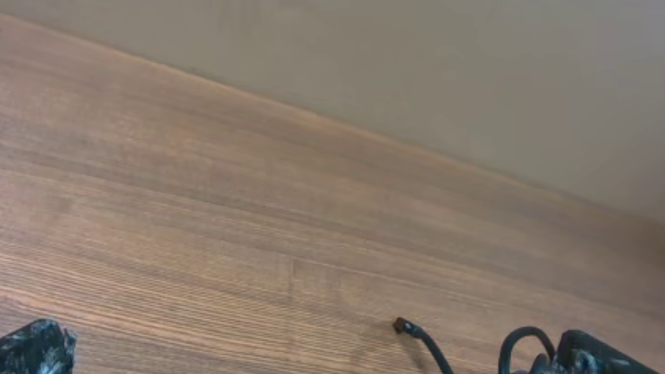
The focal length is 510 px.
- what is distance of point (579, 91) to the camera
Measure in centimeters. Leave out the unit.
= 64.3
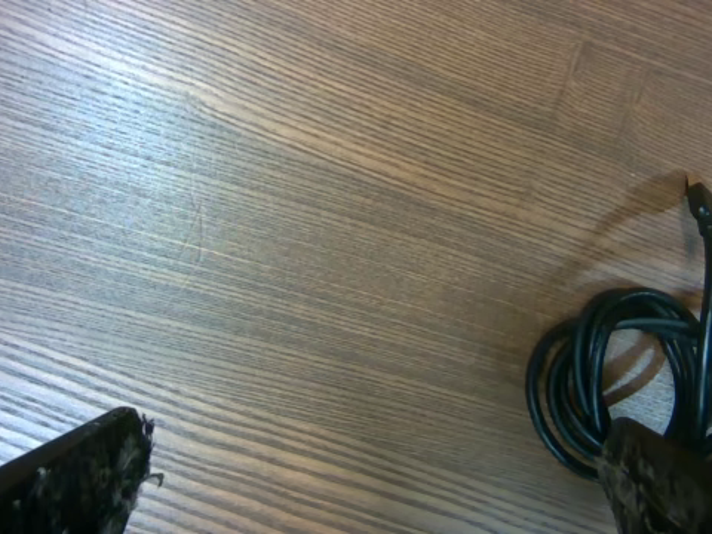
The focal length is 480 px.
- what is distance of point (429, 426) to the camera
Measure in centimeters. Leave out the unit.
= 23.3
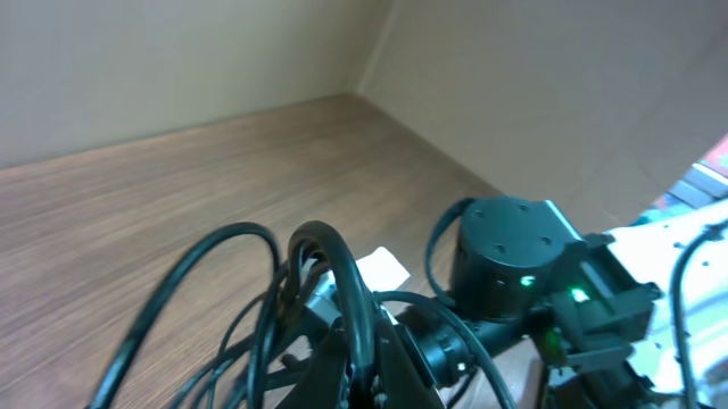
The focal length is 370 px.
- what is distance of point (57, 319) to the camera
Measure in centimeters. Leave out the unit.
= 37.1
